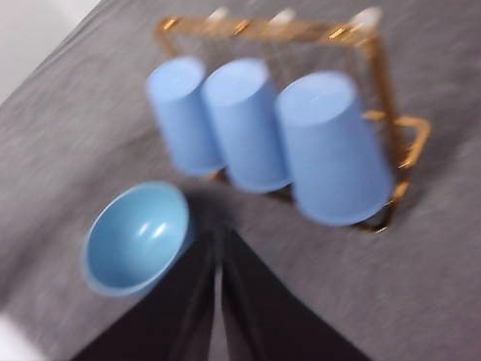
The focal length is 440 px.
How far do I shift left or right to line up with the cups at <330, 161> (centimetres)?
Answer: 8.3 centimetres right
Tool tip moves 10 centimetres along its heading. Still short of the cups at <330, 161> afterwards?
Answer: yes
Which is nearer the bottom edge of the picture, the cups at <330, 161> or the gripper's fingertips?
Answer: the gripper's fingertips
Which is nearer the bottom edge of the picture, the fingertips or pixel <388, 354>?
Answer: pixel <388, 354>
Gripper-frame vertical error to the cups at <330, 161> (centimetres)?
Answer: 6.1 centimetres down
